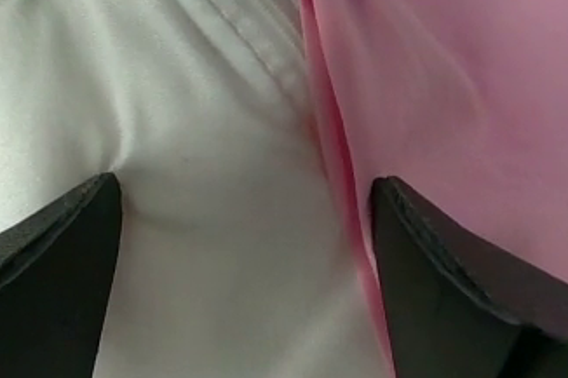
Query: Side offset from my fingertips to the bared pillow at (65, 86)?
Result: 0.036 metres left
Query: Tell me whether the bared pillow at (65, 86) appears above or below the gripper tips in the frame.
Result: above
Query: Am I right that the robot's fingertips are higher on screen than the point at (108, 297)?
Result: yes
